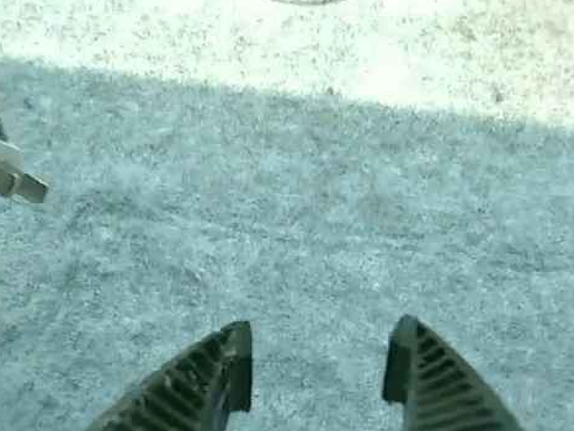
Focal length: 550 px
Question: Point (x=473, y=430) or point (x=362, y=267), farther from camera?
Answer: point (x=362, y=267)

Question: At what distance from the camera does point (x=158, y=267) appear?
Answer: 23.1 cm

Question: What's the camera depth reading for point (x=331, y=111)?
Answer: 24.8 cm

Question: Let me know whether point (x=450, y=122) is farther from the camera than 48 cm.
Answer: no

